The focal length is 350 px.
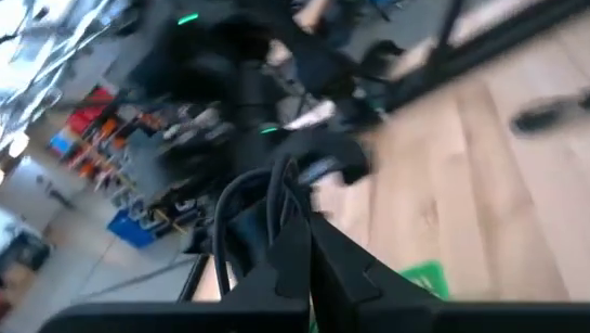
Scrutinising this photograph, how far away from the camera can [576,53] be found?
43.4cm

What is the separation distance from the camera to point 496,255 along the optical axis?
1.091 feet

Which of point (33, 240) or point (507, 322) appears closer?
point (507, 322)

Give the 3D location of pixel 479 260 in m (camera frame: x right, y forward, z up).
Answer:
(0.175, 0.340, -0.090)

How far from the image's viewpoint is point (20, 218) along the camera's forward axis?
182.32 inches

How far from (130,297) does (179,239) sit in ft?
2.274

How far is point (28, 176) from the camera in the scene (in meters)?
4.625

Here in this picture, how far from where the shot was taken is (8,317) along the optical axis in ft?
14.269

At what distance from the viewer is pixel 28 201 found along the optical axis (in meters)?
4.679

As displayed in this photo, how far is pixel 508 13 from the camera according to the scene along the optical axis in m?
0.546

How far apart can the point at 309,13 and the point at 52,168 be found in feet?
14.433

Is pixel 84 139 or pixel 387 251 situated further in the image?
pixel 84 139

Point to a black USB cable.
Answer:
(272, 199)

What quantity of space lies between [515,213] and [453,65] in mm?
292

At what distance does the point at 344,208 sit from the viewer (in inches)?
20.91

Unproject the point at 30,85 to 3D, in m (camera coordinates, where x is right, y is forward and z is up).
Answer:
(-3.355, 4.267, 1.032)

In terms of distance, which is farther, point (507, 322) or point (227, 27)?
point (227, 27)

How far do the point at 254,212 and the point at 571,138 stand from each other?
0.345 metres
